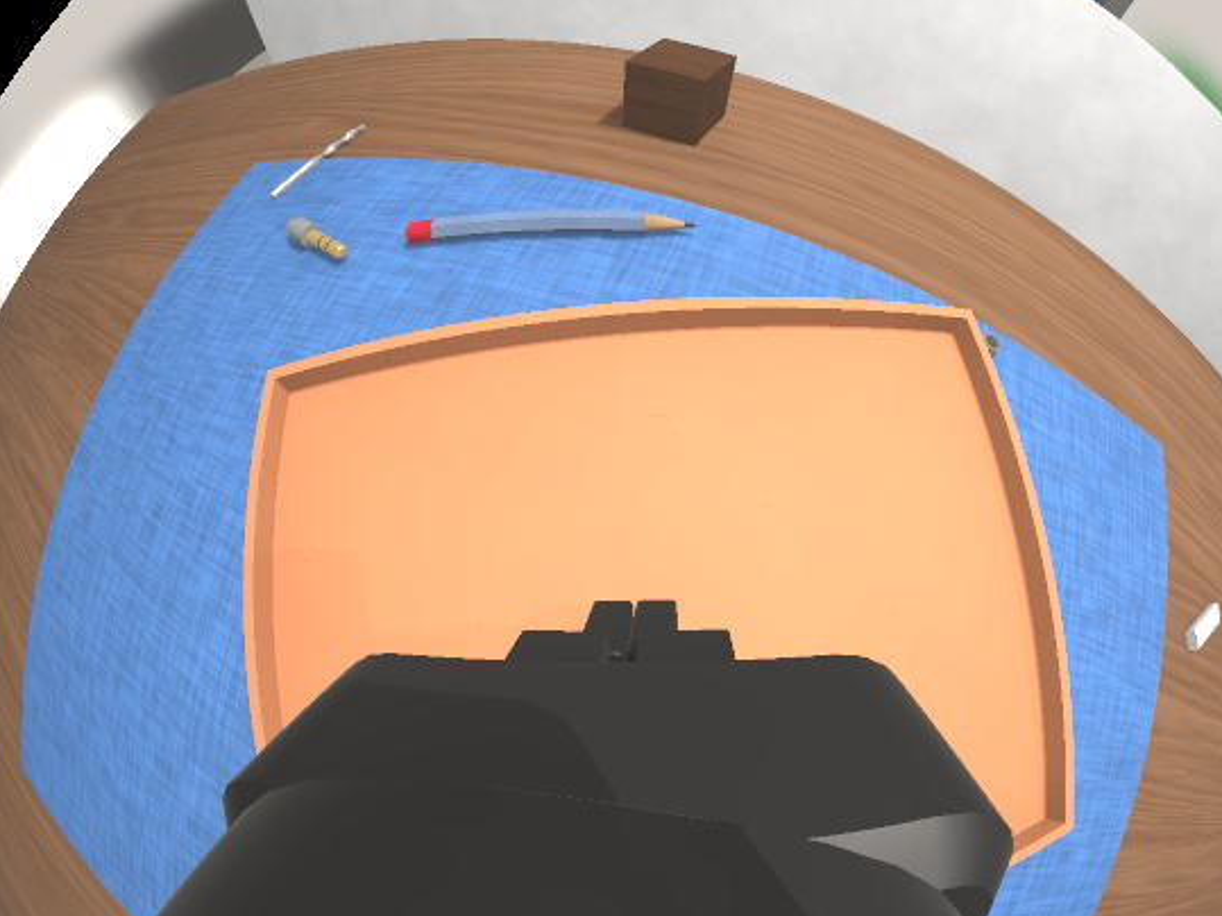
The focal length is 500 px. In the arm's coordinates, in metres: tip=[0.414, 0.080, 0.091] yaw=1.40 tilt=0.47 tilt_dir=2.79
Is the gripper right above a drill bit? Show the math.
Drill bit: pixel (314, 162)
Where the gripper would land: (635, 636)
Offset right in the image: about -0.184 m
Offset up in the image: about 0.233 m
Image right, in the arm's axes = (cos(yaw), sin(yaw)) = (cos(1.40), sin(1.40)) = (0.170, 0.985)
Image up, in the arm's axes = (-sin(yaw), cos(yaw)) = (-0.985, 0.170)
Move = offset right * image right + offset up * image up = -0.184 * (0.170, 0.985) + 0.233 * (-0.985, 0.170) = (-0.261, -0.142) m
Target = tip + move = (0.414, 0.080) + (-0.261, -0.142) = (0.153, -0.062) m
Length of the move = sqrt((-0.261)^2 + (-0.142)^2) = 0.297 m
Lined up (within 0.02 m)? 0.297 >= 0.02, so no
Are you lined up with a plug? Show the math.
Plug: pixel (311, 236)
Where the gripper would land: (635, 636)
Offset right in the image: about -0.146 m
Offset up in the image: about 0.158 m
Image right, in the arm's axes = (cos(yaw), sin(yaw)) = (cos(1.40), sin(1.40)) = (0.170, 0.985)
Image up, in the arm's axes = (-sin(yaw), cos(yaw)) = (-0.985, 0.170)
Move = offset right * image right + offset up * image up = -0.146 * (0.170, 0.985) + 0.158 * (-0.985, 0.170) = (-0.180, -0.117) m
Target = tip + move = (0.414, 0.080) + (-0.180, -0.117) = (0.234, -0.037) m
Length of the move = sqrt((-0.180)^2 + (-0.117)^2) = 0.215 m
Lined up (within 0.02 m)? 0.215 >= 0.02, so no
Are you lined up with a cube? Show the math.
Cube: pixel (676, 89)
Where the gripper would land: (635, 636)
Offset right in the image: about 0.013 m
Offset up in the image: about 0.221 m
Image right, in the arm's axes = (cos(yaw), sin(yaw)) = (cos(1.40), sin(1.40)) = (0.170, 0.985)
Image up, in the arm's axes = (-sin(yaw), cos(yaw)) = (-0.985, 0.170)
Move = offset right * image right + offset up * image up = 0.013 * (0.170, 0.985) + 0.221 * (-0.985, 0.170) = (-0.215, 0.050) m
Target = tip + move = (0.414, 0.080) + (-0.215, 0.050) = (0.199, 0.130) m
Length of the move = sqrt((-0.215)^2 + 0.050^2) = 0.221 m
Lined up (within 0.02 m)? 0.221 >= 0.02, so no
